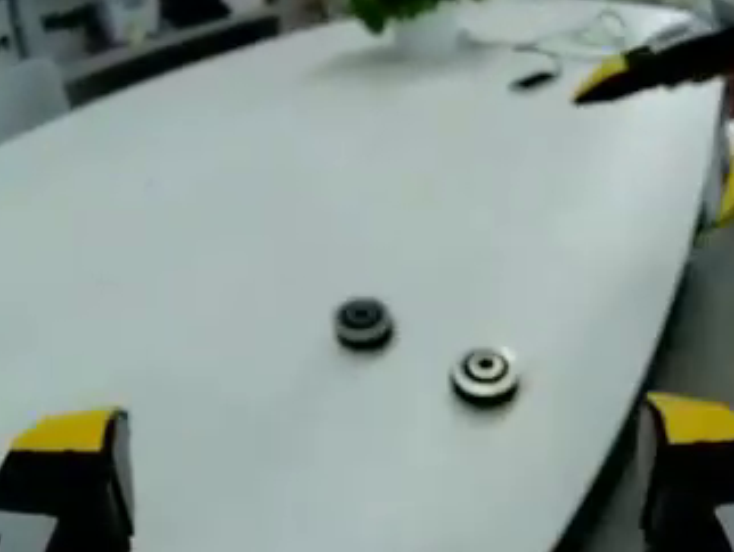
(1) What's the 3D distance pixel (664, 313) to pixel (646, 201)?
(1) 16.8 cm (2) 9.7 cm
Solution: 1
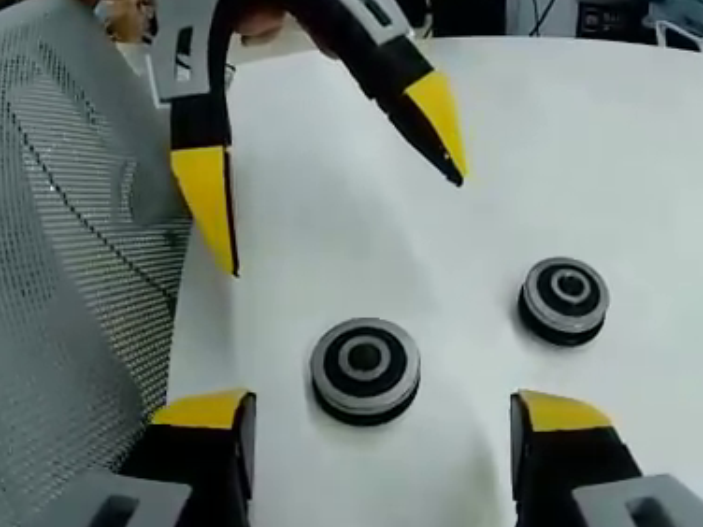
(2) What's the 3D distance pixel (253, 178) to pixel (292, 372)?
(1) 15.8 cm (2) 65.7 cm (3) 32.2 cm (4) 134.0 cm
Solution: 1
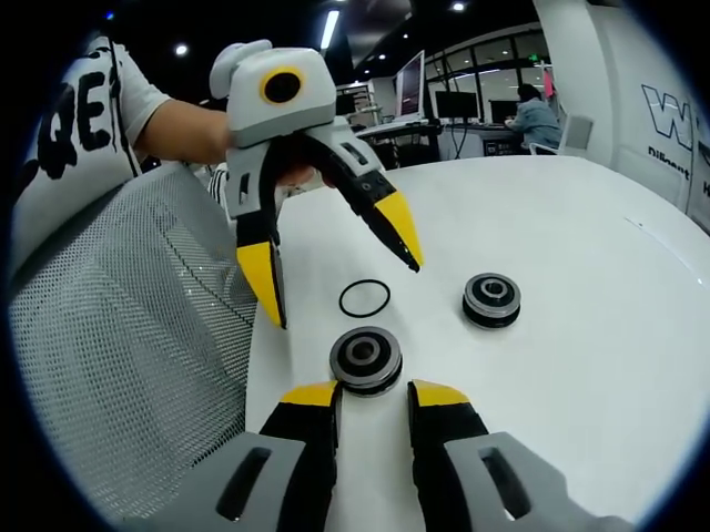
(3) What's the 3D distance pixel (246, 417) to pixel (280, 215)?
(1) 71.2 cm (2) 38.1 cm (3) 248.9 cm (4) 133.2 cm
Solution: 2
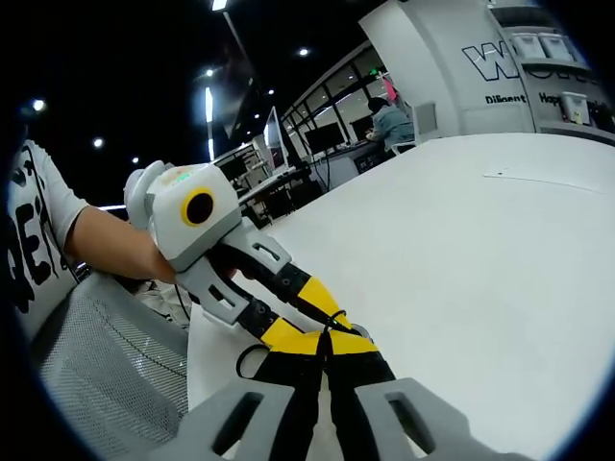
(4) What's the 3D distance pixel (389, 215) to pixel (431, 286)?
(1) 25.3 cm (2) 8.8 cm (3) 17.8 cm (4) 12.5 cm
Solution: 3
